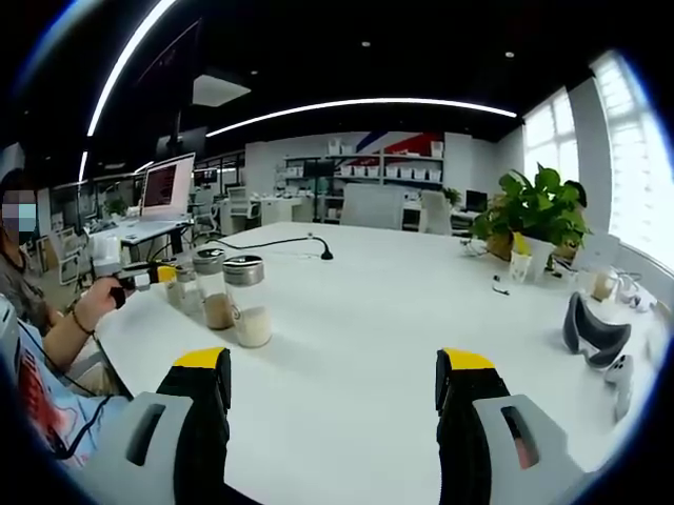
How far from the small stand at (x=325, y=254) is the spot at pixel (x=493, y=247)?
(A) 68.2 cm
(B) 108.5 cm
(A)
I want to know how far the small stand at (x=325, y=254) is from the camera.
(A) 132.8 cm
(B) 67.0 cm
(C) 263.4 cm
(B)
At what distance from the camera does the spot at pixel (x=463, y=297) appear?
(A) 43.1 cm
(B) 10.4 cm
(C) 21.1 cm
(A)
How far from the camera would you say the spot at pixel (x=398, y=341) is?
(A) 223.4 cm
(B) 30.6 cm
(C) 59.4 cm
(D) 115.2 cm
(B)
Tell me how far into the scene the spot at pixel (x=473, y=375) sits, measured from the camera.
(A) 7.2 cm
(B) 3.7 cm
(A)
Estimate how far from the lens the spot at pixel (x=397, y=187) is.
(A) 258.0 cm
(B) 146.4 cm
(B)
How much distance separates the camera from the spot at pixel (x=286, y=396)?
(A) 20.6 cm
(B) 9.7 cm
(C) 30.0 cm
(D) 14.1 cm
(A)
